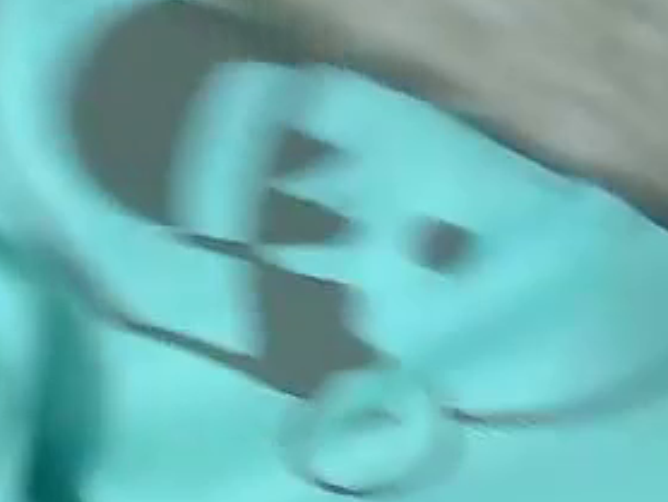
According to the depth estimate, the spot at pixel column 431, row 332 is 20 cm from the camera.
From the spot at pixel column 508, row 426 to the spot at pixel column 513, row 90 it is 6 cm.
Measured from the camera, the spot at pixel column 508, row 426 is 20 cm away.
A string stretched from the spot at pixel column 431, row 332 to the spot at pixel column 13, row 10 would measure 9 cm.
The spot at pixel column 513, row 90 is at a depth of 18 cm.
